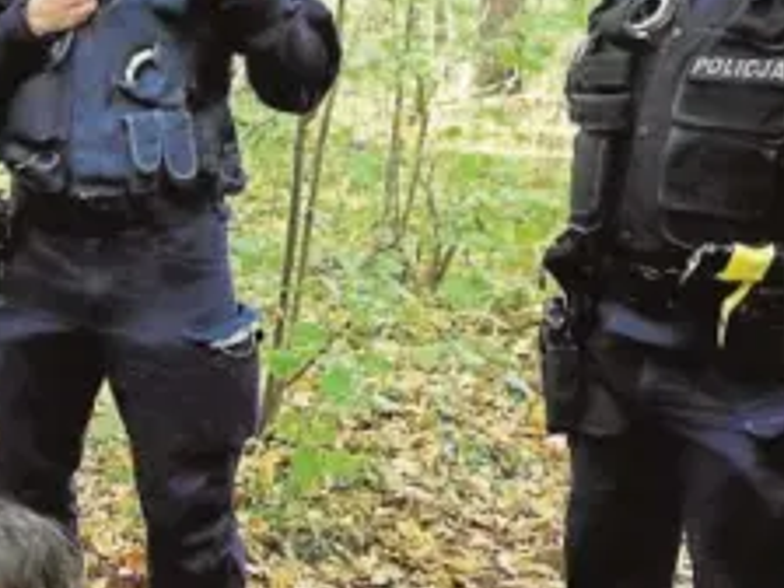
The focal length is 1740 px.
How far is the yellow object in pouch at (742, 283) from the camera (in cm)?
350.2
